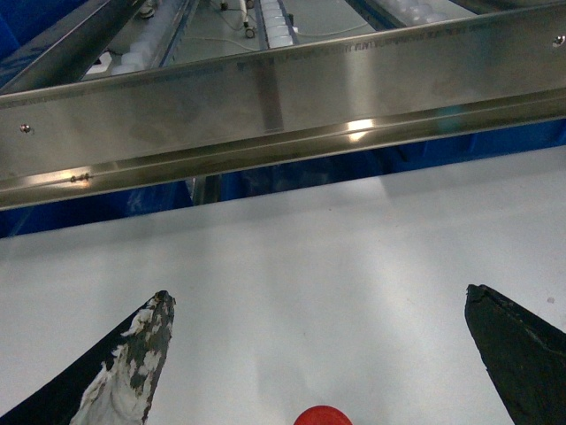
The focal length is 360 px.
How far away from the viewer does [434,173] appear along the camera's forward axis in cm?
39.8

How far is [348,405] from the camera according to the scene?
268 mm

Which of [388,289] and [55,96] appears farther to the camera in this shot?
[388,289]

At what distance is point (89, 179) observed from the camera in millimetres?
311

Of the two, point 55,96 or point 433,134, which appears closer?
point 55,96

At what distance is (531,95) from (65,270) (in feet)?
1.53

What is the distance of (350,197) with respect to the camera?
0.39 meters

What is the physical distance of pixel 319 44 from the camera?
242mm

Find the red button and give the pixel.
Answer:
(323,416)

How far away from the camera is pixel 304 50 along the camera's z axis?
246 mm

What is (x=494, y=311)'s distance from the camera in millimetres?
91

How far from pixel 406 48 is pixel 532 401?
242 millimetres

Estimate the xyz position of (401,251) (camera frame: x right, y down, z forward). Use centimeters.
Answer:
(10.5, 2.9, 34.4)

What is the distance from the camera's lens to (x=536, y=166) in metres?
0.39

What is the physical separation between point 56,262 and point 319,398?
0.987ft

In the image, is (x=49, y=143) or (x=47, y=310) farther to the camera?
(x=47, y=310)

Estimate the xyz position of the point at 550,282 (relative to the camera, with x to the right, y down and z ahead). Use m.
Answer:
(0.228, 0.054, 0.314)

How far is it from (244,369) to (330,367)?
6.9 cm

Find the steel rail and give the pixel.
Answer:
(283, 106)
